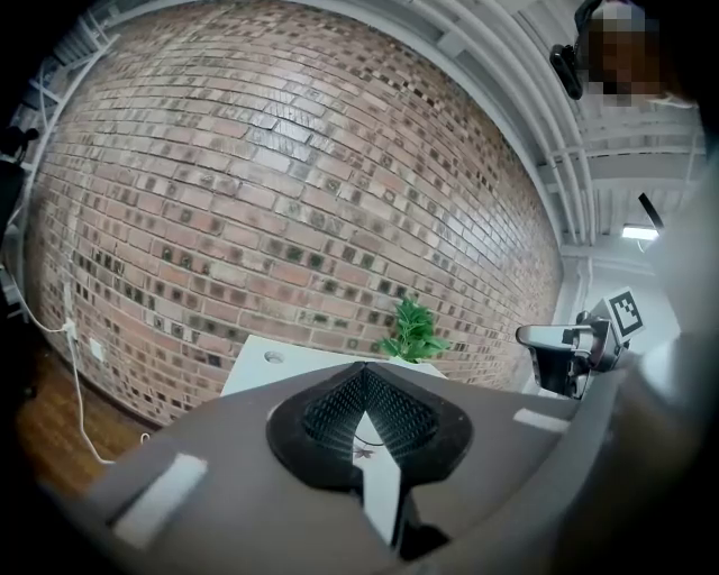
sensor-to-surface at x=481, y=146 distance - 0.672 metres
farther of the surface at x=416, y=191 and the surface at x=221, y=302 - the surface at x=416, y=191
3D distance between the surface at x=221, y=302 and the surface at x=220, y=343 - 0.137 metres
